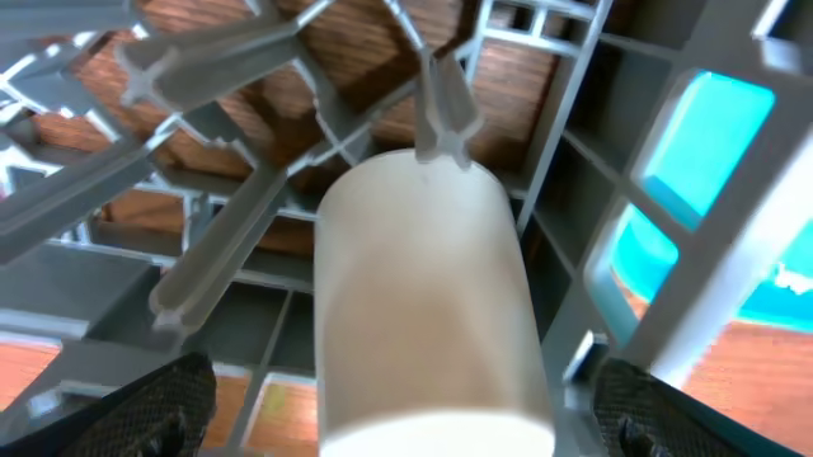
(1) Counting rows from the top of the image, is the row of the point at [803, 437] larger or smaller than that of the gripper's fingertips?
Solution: larger
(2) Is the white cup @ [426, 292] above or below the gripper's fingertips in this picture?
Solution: above
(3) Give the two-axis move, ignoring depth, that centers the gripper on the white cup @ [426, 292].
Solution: right by 0.5 centimetres, up by 1.4 centimetres
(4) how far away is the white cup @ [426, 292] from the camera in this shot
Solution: around 10.1 centimetres
